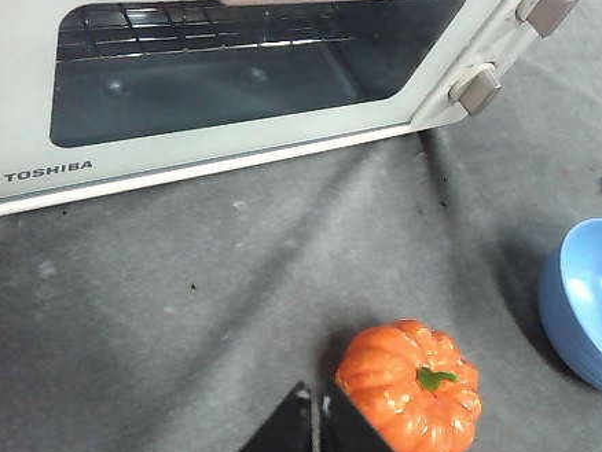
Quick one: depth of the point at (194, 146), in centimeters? 36.5cm
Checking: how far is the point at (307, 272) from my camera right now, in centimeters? 41.3cm
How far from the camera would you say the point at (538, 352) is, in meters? 0.450m
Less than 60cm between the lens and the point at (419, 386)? yes
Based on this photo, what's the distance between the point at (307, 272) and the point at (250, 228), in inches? 1.9in
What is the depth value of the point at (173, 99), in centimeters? 40.8cm
